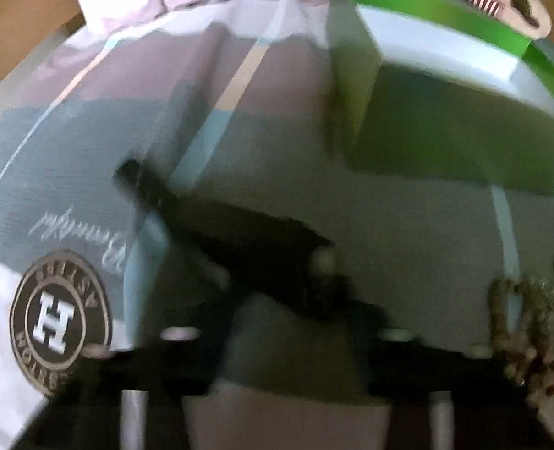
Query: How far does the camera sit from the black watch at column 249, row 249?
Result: Approx. 10.7 centimeters.
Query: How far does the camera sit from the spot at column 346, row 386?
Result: Approx. 10.4 centimeters.
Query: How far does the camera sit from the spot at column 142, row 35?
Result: Approx. 24.4 centimeters.
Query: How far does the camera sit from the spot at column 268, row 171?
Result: Approx. 15.5 centimeters.
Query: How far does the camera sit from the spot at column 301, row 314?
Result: Approx. 11.4 centimeters.
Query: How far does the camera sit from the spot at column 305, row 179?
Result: Approx. 15.4 centimeters.
